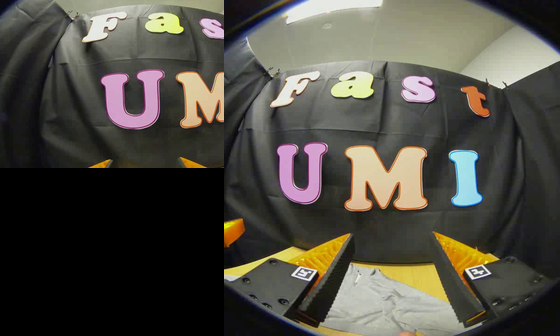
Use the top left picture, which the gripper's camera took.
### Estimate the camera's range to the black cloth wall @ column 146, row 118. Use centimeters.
It's roughly 52.4 centimeters from the lens.

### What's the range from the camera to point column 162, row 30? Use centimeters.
It's roughly 63.7 centimeters from the lens.

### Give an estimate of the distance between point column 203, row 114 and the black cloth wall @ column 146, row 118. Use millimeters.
That's roughly 275 millimeters.

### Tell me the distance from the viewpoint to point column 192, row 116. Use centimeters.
Somewhere near 45.7 centimeters.

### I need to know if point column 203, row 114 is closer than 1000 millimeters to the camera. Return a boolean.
True

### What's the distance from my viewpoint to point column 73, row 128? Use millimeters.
About 620 millimeters from the camera.

